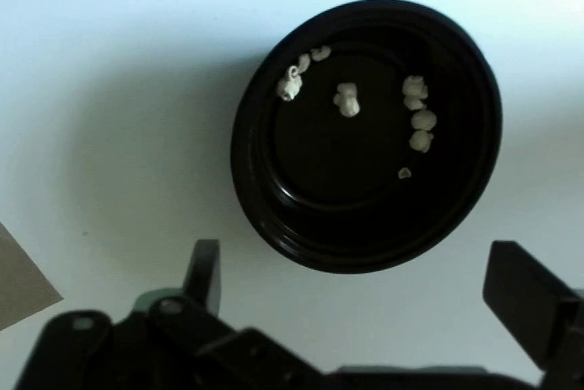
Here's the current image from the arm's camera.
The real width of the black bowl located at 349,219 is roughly 17.5 centimeters.
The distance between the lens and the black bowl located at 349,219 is 38.4 centimeters.
